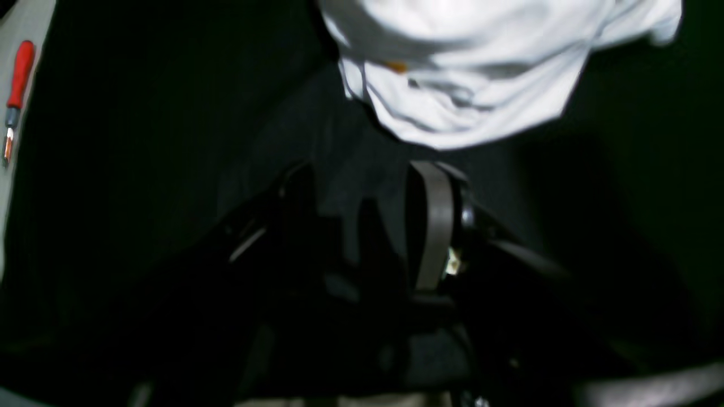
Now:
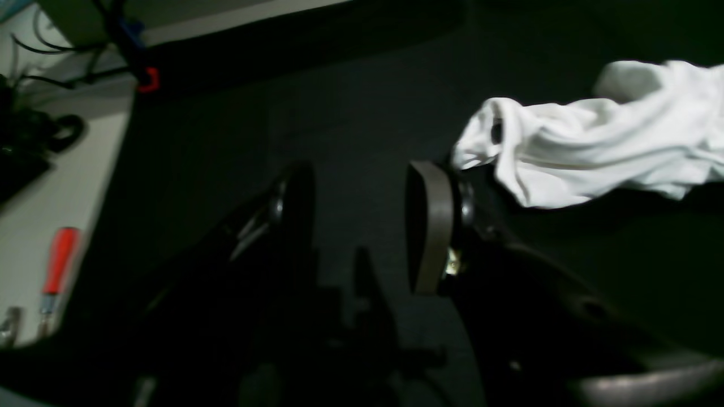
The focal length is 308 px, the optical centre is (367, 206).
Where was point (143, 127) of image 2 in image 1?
out of view
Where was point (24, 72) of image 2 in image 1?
out of view
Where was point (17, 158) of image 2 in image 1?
out of view
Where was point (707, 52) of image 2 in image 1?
out of view
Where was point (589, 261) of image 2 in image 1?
[598, 84]
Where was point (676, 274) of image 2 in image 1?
[689, 100]
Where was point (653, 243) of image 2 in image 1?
[672, 68]
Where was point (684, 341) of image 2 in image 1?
[680, 164]
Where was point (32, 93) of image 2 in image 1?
out of view
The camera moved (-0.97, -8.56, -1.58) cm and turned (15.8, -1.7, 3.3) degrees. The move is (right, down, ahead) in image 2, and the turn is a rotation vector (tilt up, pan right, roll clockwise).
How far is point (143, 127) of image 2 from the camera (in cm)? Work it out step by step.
Match in image 1: out of view, so can't triangulate
Depth: about 46.4 cm
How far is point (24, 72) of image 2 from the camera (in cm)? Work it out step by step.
Match in image 1: out of view, so can't triangulate
Depth: about 58.8 cm
